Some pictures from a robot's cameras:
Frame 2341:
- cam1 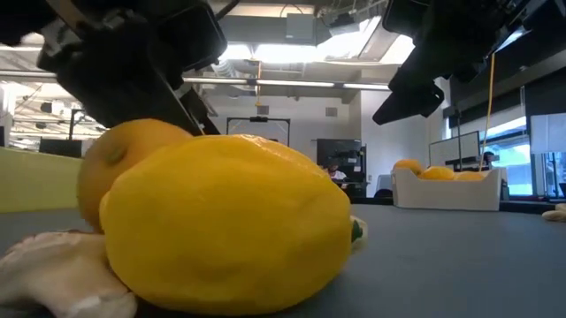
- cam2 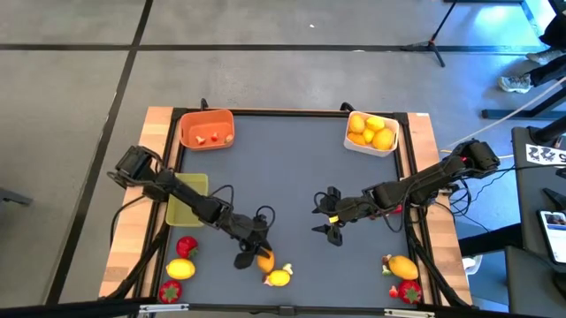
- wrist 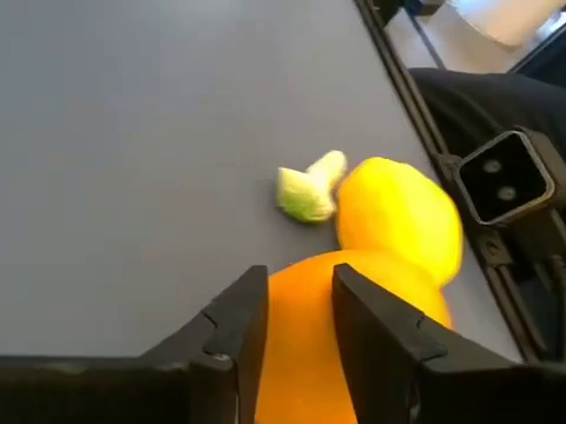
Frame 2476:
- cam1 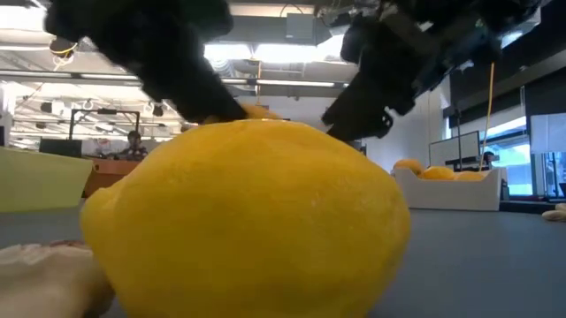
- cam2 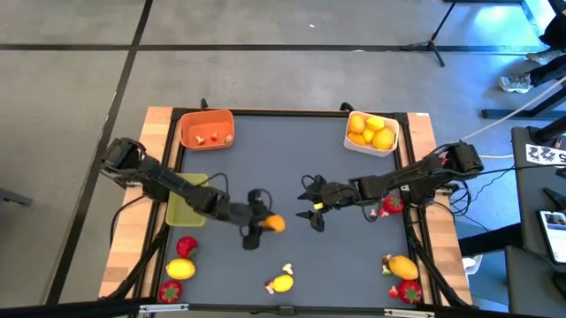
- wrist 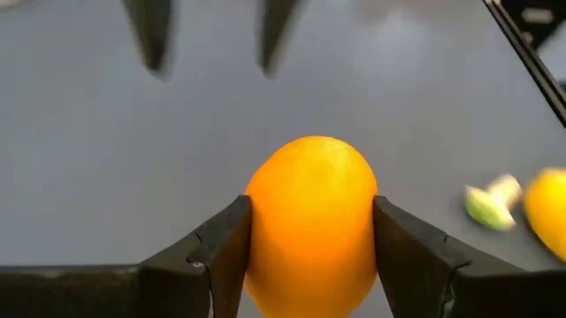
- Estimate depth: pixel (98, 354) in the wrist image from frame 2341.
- 10.8 cm.
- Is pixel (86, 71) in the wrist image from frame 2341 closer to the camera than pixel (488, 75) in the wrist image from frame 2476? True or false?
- True.
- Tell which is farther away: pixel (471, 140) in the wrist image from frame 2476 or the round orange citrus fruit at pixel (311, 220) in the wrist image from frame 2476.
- Pixel (471, 140) in the wrist image from frame 2476.
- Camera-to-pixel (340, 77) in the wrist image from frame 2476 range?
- 27.9 cm.
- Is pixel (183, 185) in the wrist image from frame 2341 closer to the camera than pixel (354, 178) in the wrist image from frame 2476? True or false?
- False.
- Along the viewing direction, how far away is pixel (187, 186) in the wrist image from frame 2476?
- 20.7 cm.
